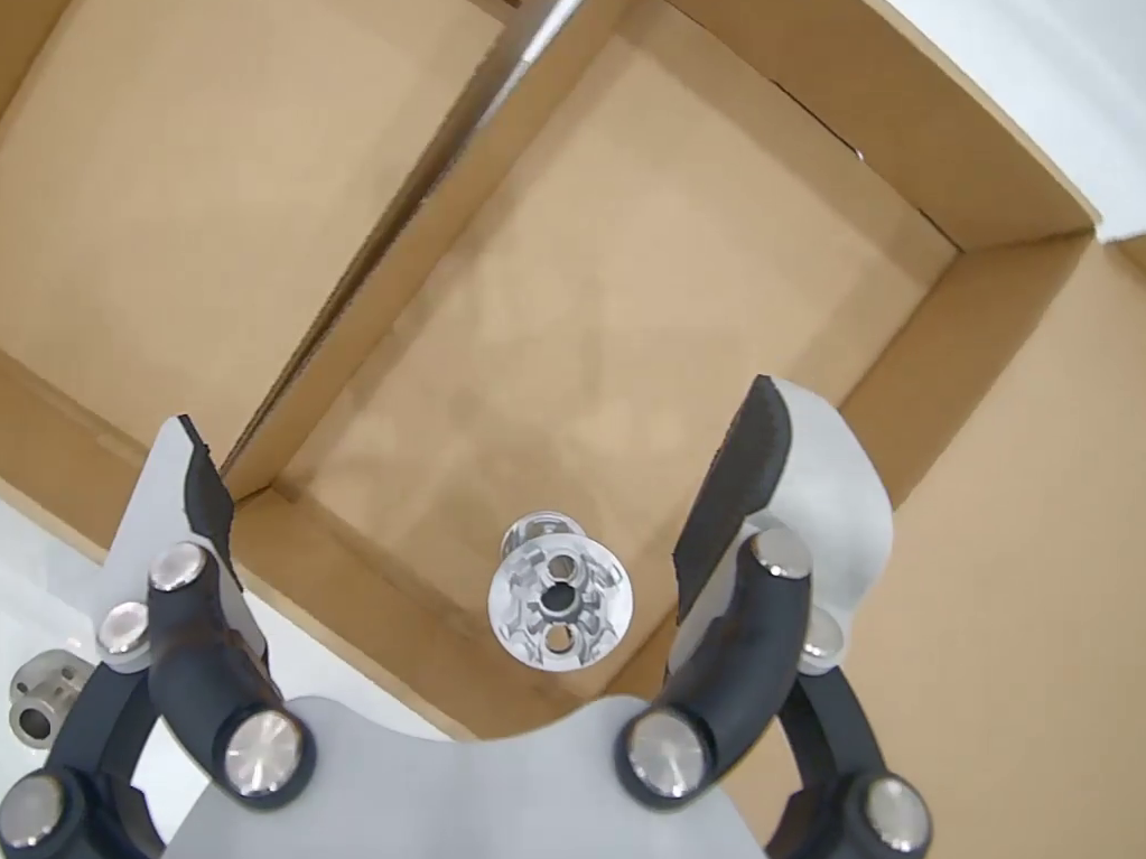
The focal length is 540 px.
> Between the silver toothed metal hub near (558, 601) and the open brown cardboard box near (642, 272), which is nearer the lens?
silver toothed metal hub
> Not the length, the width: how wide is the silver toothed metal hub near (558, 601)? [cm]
5.7
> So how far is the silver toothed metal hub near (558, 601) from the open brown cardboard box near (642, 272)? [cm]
15.3
